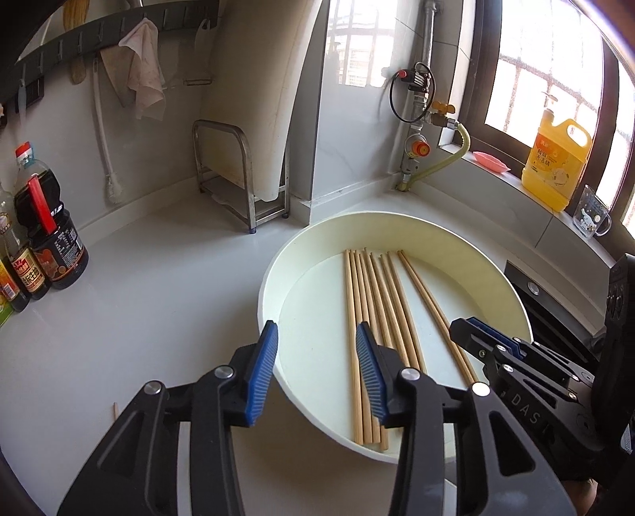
The 3D distance between point (163, 177) and the round cream basin at (274, 278) comes to 38.0 centimetres.
The 3D distance between point (121, 261) and point (385, 89) comes to 55.8 centimetres.
The 3D distance between point (460, 325) and point (467, 412) comes to 10.5 centimetres.
The 3D distance between point (345, 268) and point (287, 209) comes to 16.8 centimetres.
As for the round cream basin at (274, 278) and point (163, 177), the farther away is point (163, 177).
From where the picture was taken, point (460, 325) is about 15.0 centimetres away.
Between point (345, 268) and point (385, 89), the one more in the foreground is point (345, 268).
